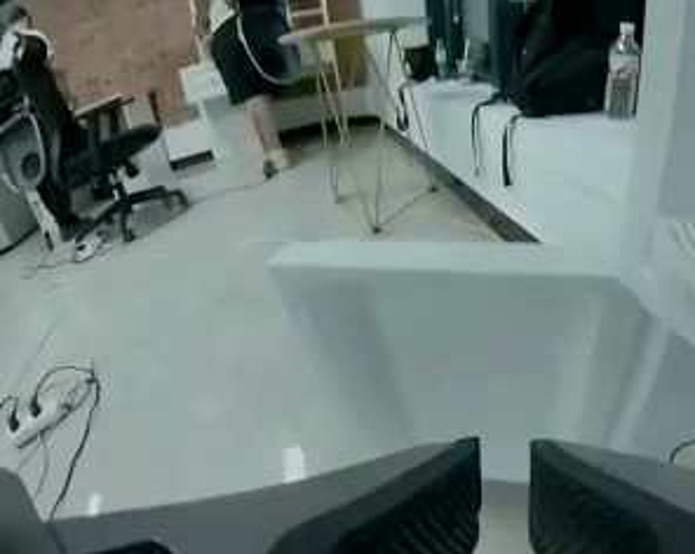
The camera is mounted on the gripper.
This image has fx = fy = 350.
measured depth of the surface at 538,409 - 12 inches
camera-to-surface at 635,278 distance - 7 inches
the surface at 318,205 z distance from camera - 67 inches
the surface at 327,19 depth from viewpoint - 110 inches
